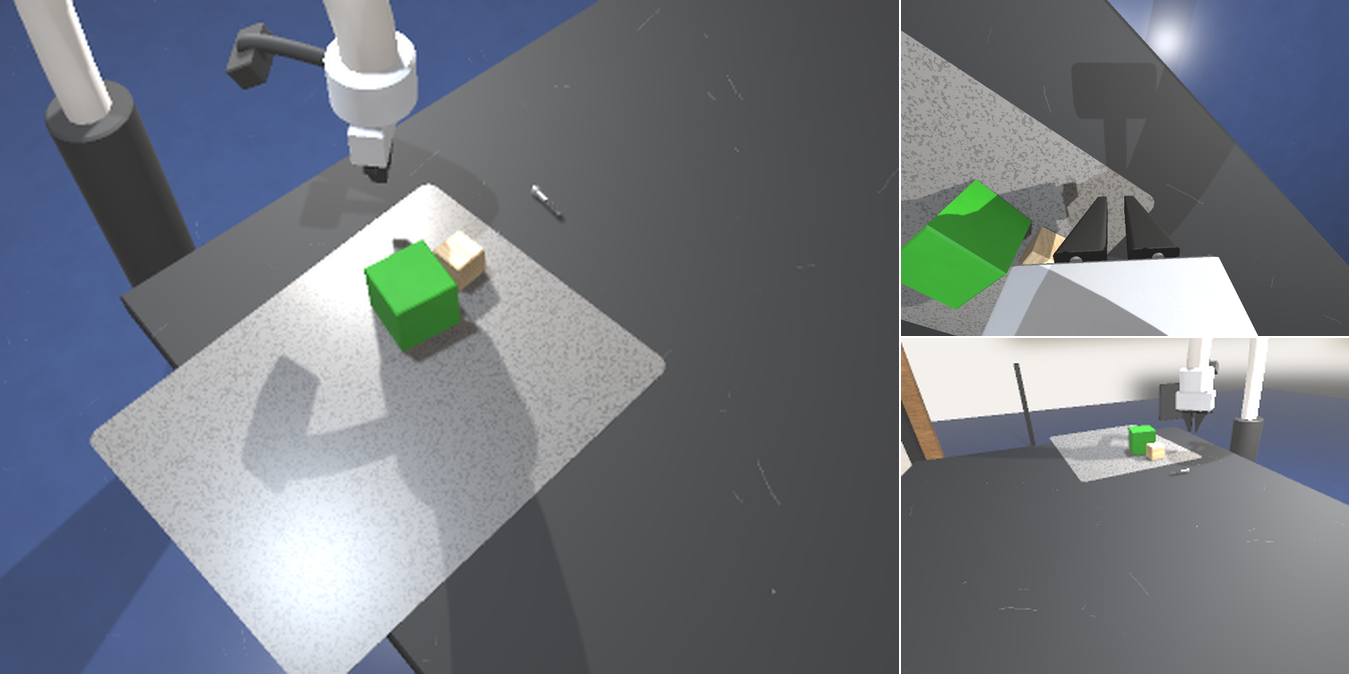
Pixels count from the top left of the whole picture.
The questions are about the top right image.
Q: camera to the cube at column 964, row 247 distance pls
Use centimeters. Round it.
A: 14 centimetres
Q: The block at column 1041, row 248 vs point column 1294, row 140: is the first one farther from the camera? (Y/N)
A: N
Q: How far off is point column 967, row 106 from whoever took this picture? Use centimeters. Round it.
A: 16 centimetres
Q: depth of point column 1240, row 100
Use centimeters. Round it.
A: 78 centimetres
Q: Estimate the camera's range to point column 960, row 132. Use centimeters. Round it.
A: 17 centimetres
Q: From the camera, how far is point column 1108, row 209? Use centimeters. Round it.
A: 21 centimetres
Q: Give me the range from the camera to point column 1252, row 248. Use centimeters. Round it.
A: 24 centimetres
